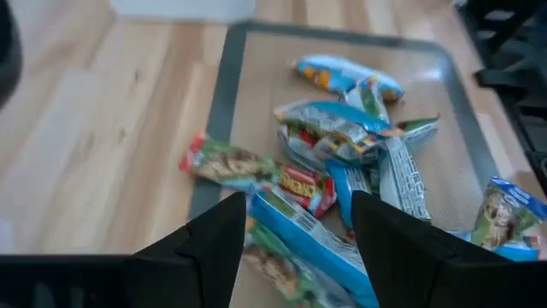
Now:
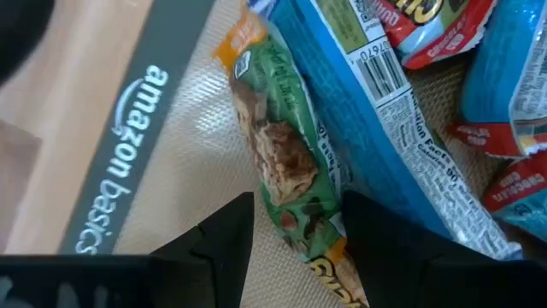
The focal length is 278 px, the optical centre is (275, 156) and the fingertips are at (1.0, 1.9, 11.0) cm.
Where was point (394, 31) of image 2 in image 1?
[303, 203]
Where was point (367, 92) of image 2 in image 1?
[304, 230]
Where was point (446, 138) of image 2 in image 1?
[348, 239]
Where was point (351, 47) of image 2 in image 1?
[290, 215]
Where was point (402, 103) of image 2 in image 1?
[321, 230]
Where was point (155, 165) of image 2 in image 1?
out of view
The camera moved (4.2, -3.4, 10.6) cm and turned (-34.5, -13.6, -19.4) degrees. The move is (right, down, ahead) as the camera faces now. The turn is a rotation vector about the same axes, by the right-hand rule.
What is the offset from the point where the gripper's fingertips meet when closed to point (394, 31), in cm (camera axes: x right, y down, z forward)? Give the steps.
Match in image 1: (303, 203)
Lens distortion: small, but the point shifts too little to triangulate reliably
Estimated depth ≈ 9.4 cm
Right of the camera = (x − centre x) × depth / focal length = (394 − 275) × 9.4 / 278 = 4.0 cm
Down from the camera = (y − centre y) × depth / focal length = (31 − 156) × 9.4 / 278 = -4.2 cm
From the fingertips = (right, down, depth) − fingertips = (4.0, -4.2, 9.4) − (1.0, 1.9, 11.0) = (3.0, -6.1, -1.6) cm
If I closed now, would that point be between the fingertips? no
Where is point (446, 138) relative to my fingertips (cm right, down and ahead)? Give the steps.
Match in image 1: (348, 239)
Lens distortion: small, but the point shifts too little to triangulate reliably
Estimated depth ≈ 11.4 cm
Right of the camera = (x − centre x) × depth / focal length = (446 − 275) × 11.4 / 278 = 7.0 cm
Down from the camera = (y − centre y) × depth / focal length = (138 − 156) × 11.4 / 278 = -0.7 cm
From the fingertips = (right, down, depth) − fingertips = (7.0, -0.7, 11.4) − (1.0, 1.9, 11.0) = (6.0, -2.6, 0.4) cm
If I closed now, would that point be between the fingertips? no
